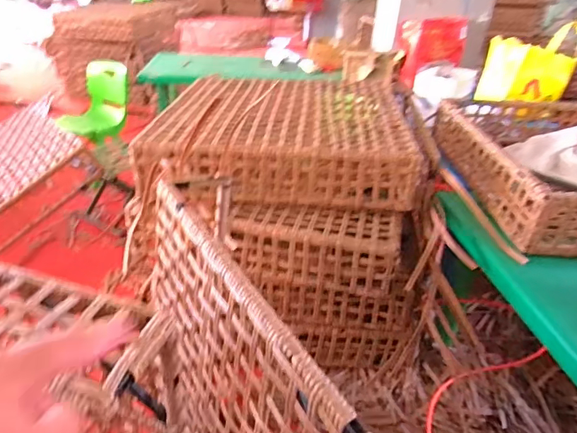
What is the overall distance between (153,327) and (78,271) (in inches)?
56.60

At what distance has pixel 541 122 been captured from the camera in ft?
4.906

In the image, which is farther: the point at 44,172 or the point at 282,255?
the point at 44,172

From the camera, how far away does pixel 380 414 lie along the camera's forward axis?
112.0cm

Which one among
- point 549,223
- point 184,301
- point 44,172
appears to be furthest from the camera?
point 44,172

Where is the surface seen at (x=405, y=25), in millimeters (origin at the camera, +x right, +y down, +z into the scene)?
(529, -870, 2077)

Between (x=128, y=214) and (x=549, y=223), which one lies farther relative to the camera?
(x=128, y=214)

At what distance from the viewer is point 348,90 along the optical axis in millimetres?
1390

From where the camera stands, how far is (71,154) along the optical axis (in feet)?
4.973

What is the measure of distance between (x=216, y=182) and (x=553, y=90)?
1349 millimetres

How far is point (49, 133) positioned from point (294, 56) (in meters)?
1.384

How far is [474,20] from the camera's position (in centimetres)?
200.8

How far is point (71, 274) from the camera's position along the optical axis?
171.0 cm

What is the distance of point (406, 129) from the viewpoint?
107.0 centimetres

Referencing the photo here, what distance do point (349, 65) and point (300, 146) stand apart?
1.282 metres

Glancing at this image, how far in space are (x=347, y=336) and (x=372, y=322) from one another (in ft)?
0.261

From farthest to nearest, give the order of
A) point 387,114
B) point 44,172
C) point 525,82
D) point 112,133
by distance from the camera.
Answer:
point 112,133, point 525,82, point 44,172, point 387,114

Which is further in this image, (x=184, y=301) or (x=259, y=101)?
(x=259, y=101)

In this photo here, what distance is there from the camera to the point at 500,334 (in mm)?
1459

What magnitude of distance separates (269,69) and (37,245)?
1.483 metres

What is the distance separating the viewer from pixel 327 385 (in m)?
0.414

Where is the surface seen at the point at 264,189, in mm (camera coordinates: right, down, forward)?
(-57, -60, 1007)

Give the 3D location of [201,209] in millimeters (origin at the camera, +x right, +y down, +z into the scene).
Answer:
(-201, -17, 1010)
